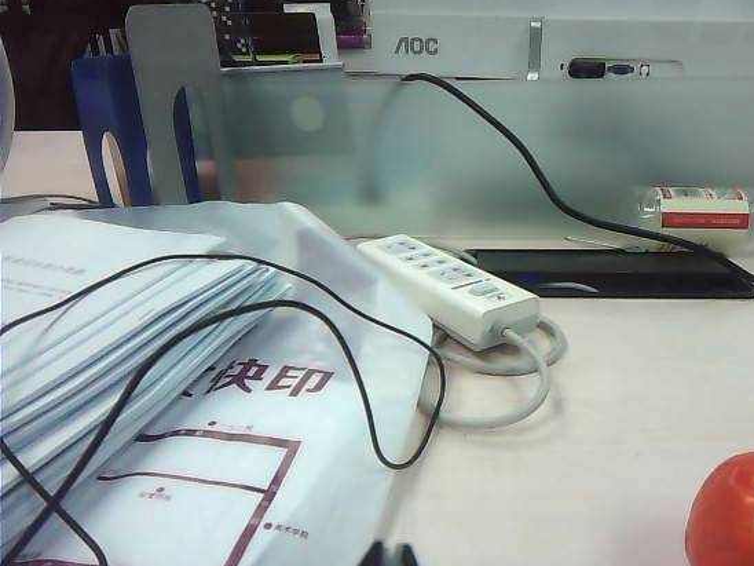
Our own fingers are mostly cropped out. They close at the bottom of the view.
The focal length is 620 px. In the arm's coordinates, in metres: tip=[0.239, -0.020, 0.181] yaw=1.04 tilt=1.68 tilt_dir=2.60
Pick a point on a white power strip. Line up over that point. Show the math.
White power strip: at (450, 288)
Going straight down, the gripper lands: below the picture
Error right in the picture ~ 0.001 m
Error up in the picture ~ 0.370 m
Picture right, in the arm's axes = (cos(yaw), sin(yaw)) = (cos(1.04), sin(1.04)) = (0.506, 0.862)
Picture up, in the arm's axes = (-sin(yaw), cos(yaw)) = (-0.862, 0.506)
Move = error right * picture right + error up * picture up = 0.001 * (0.506, 0.862) + 0.370 * (-0.862, 0.506) = (-0.318, 0.188) m
Target = tip + move = (0.239, -0.020) + (-0.318, 0.188) = (-0.079, 0.168) m
Length of the move = sqrt((-0.318)**2 + 0.188**2) = 0.369 m
Lined up already (within 0.02 m)? 0.369 >= 0.02, so no
